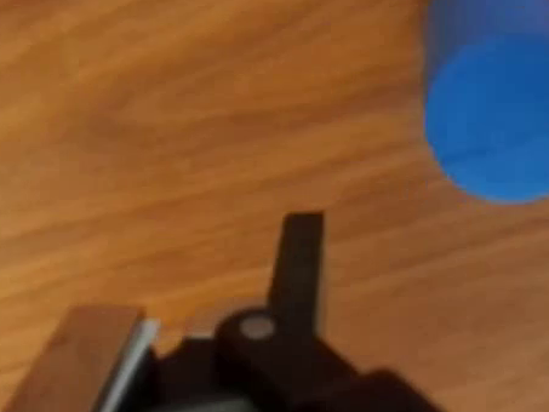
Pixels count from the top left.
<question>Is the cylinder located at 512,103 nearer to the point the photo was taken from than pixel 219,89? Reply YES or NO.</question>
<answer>YES</answer>
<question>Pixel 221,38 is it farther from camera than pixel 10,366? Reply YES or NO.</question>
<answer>NO</answer>
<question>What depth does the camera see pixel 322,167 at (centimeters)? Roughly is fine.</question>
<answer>roughly 23 cm</answer>
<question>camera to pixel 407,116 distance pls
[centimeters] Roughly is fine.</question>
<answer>roughly 22 cm</answer>
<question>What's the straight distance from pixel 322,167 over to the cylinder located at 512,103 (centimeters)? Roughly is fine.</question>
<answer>roughly 7 cm</answer>
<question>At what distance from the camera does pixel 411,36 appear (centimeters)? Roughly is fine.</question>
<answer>roughly 21 cm</answer>
